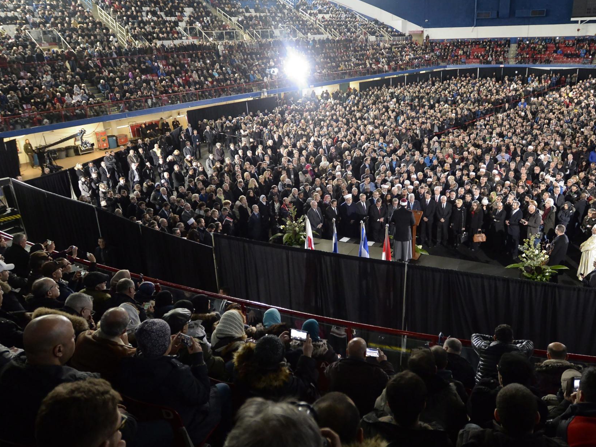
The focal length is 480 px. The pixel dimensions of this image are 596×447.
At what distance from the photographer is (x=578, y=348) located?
715cm

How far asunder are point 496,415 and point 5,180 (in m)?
16.0

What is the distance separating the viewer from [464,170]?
1541 centimetres

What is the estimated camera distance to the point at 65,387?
1826 mm

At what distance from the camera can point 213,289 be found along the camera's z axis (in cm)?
957

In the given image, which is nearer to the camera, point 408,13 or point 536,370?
point 536,370

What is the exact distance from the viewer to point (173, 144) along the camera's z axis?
66.6 feet

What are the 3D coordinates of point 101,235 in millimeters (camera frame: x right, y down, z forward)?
(-4400, 269, 10986)

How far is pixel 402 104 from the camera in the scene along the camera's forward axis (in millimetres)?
25873

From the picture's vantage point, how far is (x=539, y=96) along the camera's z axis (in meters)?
30.2

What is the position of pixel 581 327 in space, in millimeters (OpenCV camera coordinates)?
(4273, 1571, 6984)

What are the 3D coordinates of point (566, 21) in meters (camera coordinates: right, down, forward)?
(23.83, -17.94, 41.41)

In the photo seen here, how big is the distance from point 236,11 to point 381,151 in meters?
25.2

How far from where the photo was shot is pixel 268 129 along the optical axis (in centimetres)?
1986

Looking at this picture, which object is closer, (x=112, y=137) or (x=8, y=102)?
(x=8, y=102)

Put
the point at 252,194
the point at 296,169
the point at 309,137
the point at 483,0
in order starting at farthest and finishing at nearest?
the point at 483,0, the point at 309,137, the point at 296,169, the point at 252,194

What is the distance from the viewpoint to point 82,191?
50.0 ft

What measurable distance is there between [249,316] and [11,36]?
2271cm

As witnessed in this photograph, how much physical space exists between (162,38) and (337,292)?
25.6 metres

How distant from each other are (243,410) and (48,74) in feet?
75.9

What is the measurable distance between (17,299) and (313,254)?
15.1 feet

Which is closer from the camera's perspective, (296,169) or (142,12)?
(296,169)

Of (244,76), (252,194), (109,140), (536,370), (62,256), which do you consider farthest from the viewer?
(244,76)
